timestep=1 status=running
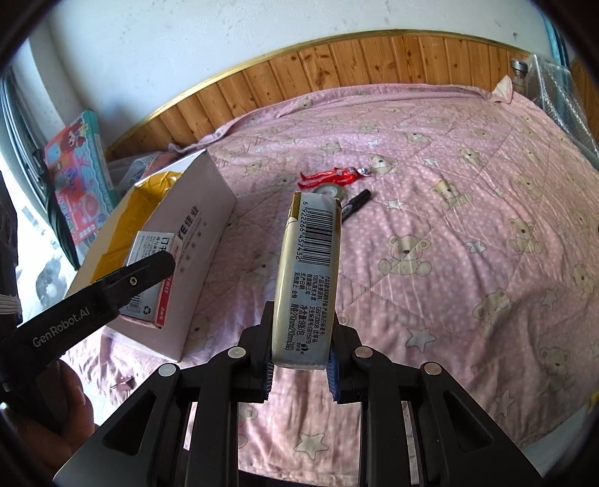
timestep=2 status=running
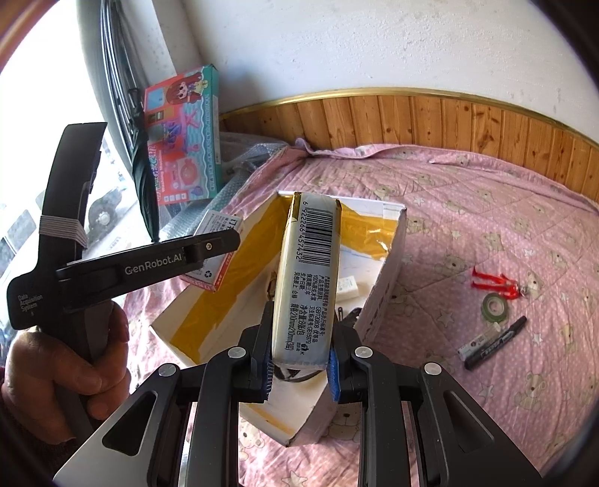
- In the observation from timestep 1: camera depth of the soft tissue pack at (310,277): 86 millimetres.
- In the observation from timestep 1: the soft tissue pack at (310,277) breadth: 23 millimetres.
